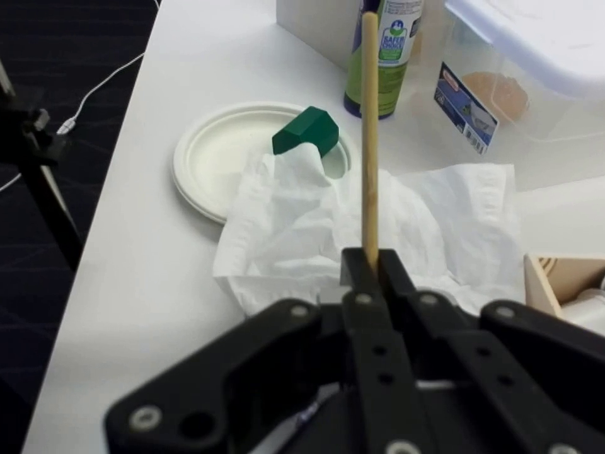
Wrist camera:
(1) From this vantage point, how far off is the spot at (345, 267), in mm?
Solution: 159 mm or so.
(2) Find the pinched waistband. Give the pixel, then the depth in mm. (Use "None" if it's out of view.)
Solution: None
(3) How far from the camera would you say the green block is, in mm? (Use "None" if it's out of view.)
Solution: It's 360 mm away.
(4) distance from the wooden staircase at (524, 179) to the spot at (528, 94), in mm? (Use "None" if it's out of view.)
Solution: None
